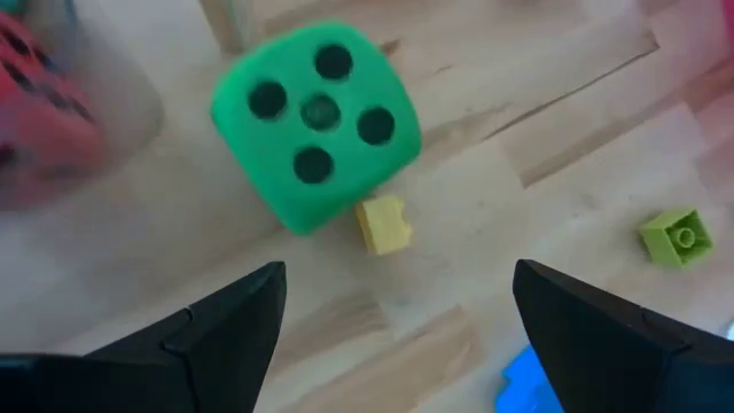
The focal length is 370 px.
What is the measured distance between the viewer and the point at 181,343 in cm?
6.1

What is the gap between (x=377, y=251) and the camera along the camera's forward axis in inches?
8.17

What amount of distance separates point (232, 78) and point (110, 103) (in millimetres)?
113

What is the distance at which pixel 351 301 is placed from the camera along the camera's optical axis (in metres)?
0.23

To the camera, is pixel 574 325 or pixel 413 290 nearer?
pixel 574 325

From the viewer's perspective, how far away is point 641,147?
275 mm

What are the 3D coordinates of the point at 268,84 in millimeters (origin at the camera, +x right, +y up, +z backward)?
(-43, 53, -156)

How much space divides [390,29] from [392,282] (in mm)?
168

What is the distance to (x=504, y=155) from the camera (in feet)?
0.84

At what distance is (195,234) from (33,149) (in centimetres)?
8.6

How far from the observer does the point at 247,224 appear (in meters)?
0.23

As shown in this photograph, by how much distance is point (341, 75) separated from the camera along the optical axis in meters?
0.16

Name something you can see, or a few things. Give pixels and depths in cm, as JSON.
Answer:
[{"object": "green black-dotted plastic die", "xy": [315, 124], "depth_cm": 15.8}]

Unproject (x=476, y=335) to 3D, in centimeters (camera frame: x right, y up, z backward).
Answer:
(7.1, -8.4, -24.7)

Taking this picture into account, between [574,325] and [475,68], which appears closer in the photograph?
[574,325]

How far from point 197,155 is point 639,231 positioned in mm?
309

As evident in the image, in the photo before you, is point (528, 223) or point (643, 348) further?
point (528, 223)

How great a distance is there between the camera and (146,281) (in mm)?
216
